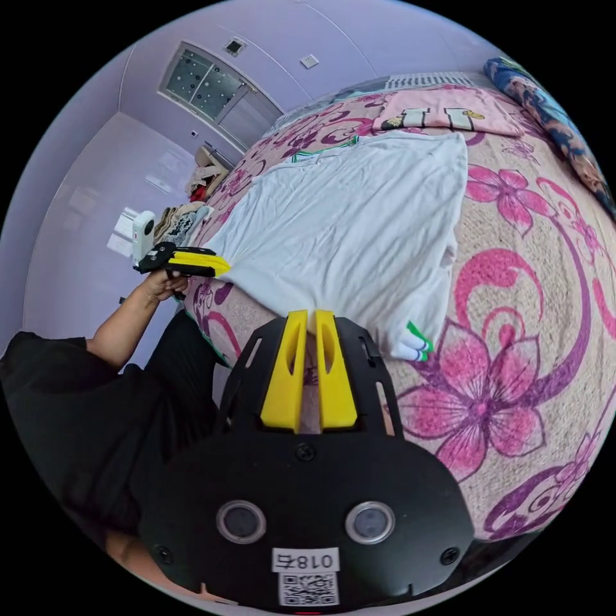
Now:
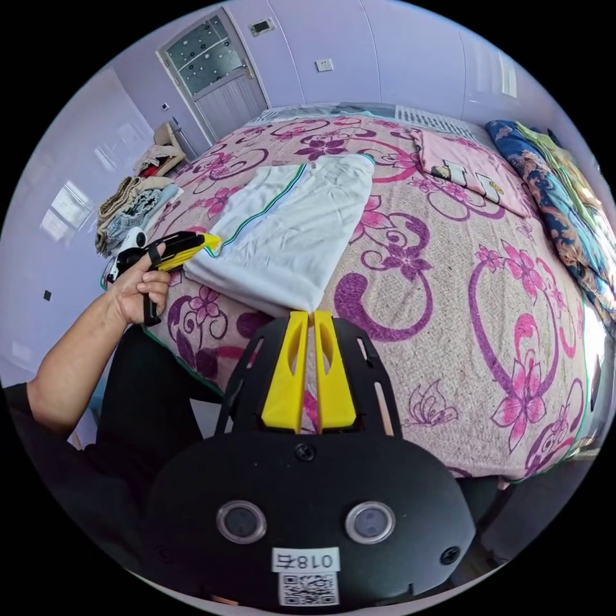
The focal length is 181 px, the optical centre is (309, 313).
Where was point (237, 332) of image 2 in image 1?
[214, 302]
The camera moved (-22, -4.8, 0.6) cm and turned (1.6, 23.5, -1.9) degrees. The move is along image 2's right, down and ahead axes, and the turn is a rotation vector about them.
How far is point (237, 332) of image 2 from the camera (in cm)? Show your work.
Match in image 1: (214, 302)
Lens distortion: too large to triangulate
Depth ≈ 23.4 cm
